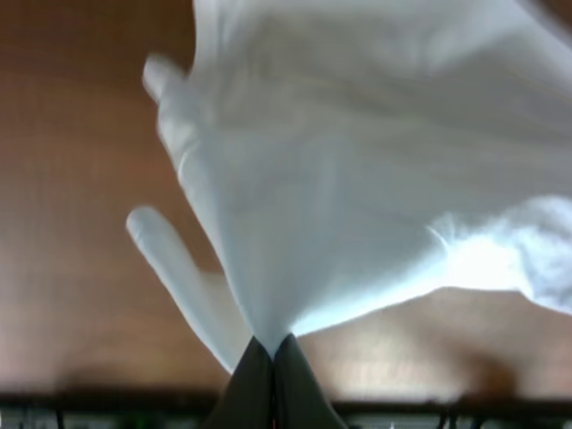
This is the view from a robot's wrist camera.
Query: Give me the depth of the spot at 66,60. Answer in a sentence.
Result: It's 331 millimetres away.
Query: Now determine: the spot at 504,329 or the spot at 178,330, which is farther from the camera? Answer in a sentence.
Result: The spot at 504,329 is further.
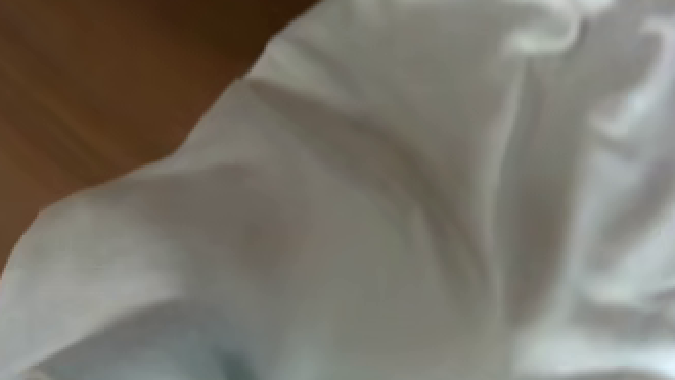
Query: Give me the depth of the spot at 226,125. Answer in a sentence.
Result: It's 276 millimetres away.
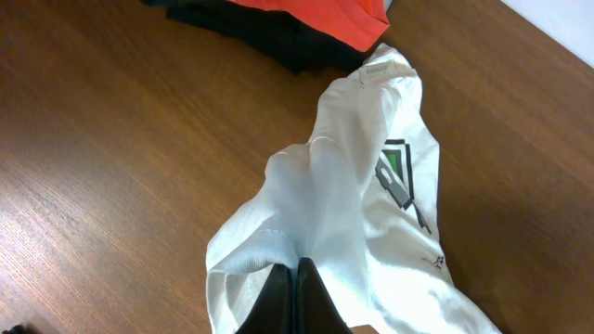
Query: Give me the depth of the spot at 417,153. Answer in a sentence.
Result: It's 378 millimetres away.
